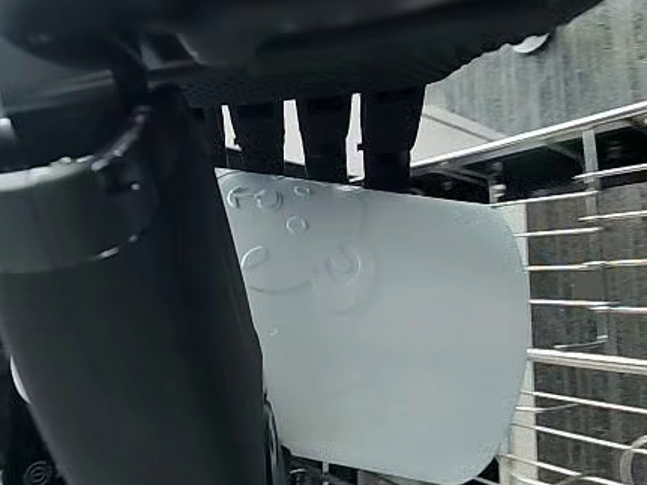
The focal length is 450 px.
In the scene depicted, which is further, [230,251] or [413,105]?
[413,105]

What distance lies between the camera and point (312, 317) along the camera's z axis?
11.6 cm

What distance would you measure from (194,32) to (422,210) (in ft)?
0.31

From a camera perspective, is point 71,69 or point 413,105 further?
point 413,105

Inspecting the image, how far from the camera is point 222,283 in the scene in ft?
0.22

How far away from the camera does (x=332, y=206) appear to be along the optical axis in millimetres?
126

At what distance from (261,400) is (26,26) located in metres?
0.07

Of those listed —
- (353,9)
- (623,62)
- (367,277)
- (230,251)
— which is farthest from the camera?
(623,62)

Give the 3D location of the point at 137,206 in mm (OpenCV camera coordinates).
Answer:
(-23, -4, 52)

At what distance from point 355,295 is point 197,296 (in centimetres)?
6.3

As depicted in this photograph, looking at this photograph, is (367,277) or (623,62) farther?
(623,62)

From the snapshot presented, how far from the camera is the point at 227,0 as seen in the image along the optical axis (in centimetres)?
4.3

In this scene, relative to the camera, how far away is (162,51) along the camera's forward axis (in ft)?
0.17

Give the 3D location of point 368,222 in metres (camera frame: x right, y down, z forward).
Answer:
(0.012, -0.005, 0.126)

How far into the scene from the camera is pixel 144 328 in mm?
58

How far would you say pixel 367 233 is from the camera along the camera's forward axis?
4.92 inches

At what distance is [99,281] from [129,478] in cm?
3.5

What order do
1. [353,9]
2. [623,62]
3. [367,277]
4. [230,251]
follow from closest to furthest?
[353,9] < [230,251] < [367,277] < [623,62]

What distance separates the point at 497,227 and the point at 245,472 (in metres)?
0.10

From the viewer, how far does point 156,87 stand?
2.18 inches

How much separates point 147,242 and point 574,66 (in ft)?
2.89

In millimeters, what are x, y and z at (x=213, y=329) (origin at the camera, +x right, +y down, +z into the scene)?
(-16, 13, 67)

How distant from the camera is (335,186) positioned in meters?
0.13
